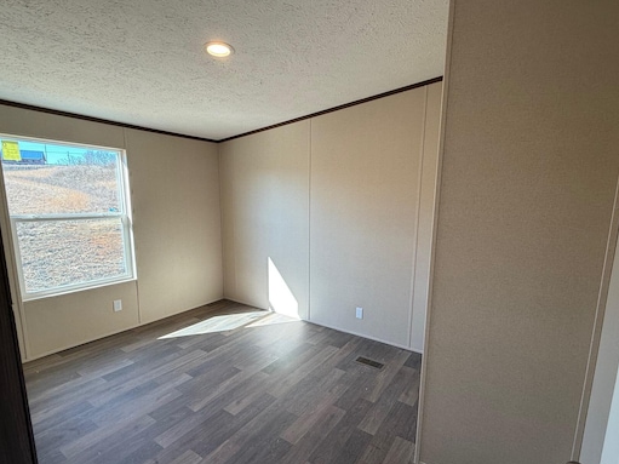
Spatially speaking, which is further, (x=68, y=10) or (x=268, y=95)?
(x=268, y=95)

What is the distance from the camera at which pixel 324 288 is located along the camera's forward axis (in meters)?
3.51

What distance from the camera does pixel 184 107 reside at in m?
2.95

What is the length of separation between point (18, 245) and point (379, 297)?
11.2 feet

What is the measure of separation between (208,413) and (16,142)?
2.90 m

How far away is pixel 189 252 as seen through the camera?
425 centimetres

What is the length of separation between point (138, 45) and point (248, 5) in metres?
0.77

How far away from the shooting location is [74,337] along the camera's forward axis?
3.24 meters

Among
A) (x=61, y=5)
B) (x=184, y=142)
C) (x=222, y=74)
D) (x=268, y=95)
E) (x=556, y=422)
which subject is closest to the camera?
(x=556, y=422)

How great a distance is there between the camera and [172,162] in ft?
13.0

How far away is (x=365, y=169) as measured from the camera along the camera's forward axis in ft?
9.91

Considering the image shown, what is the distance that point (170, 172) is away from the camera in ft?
12.9

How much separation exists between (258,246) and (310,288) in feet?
3.41

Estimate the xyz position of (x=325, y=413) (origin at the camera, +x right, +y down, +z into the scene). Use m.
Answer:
(0.13, 1.33, 2.06)

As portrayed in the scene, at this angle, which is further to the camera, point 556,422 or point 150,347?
point 150,347

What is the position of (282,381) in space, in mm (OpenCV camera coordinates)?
(-212, 1295, 2490)

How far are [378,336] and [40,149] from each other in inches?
148

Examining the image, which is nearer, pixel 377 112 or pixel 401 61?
pixel 401 61

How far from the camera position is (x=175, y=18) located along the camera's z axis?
1632 mm

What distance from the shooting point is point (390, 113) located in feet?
9.23

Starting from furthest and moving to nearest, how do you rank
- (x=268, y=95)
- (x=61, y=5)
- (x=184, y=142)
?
(x=184, y=142) > (x=268, y=95) > (x=61, y=5)

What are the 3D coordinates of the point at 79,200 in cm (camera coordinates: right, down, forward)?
(-232, -30, 327)

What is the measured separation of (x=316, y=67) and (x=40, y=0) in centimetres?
145
